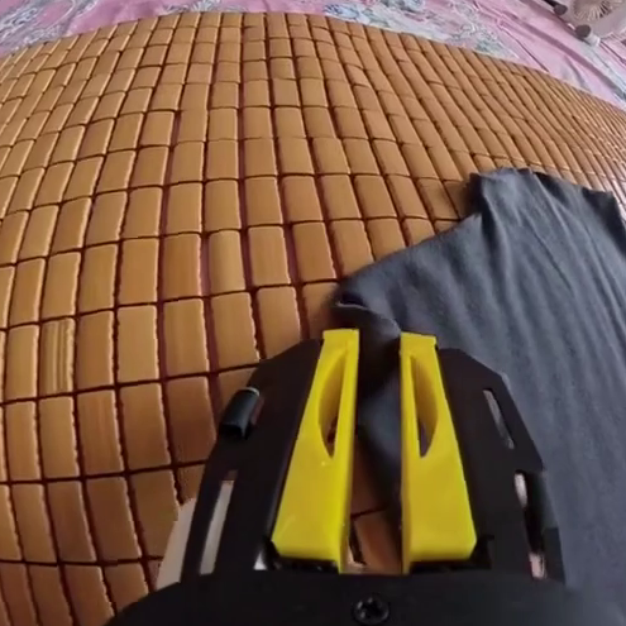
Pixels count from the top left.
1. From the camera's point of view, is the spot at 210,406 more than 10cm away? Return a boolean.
true
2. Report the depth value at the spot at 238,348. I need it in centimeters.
19.6cm
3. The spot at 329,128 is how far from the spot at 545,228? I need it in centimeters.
21.4cm
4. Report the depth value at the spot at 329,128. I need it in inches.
11.1in
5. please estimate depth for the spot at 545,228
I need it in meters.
0.274m
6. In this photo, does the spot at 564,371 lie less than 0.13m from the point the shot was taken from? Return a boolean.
false
